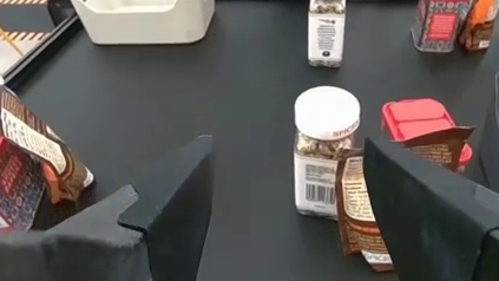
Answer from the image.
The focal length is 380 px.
Q: Which direction, right or left, gets the seasoning jar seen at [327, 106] over to the brown packet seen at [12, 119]?
A: left
Q: Hey, if I nudge the gripper 0.2 m forward, are the fingertips going to end up past the seasoning jar?
A: yes
Q: Will moving the gripper forward by 0.086 m undershoot the brown packet at the fingertips?
A: yes
